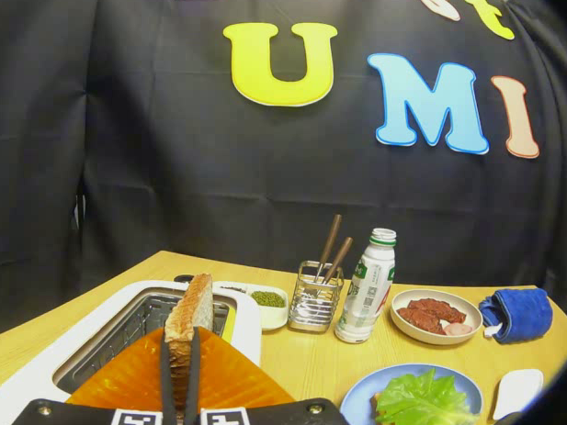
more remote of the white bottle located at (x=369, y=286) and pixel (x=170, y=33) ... Pixel (x=170, y=33)
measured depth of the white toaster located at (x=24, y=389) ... 8 centimeters
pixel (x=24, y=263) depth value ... 59 centimeters
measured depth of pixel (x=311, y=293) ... 47 centimeters
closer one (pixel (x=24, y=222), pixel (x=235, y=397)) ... Pixel (x=235, y=397)
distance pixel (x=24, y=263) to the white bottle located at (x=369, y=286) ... 84 centimeters
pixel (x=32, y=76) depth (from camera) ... 52 centimeters
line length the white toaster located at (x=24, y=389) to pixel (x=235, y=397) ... 11 centimeters
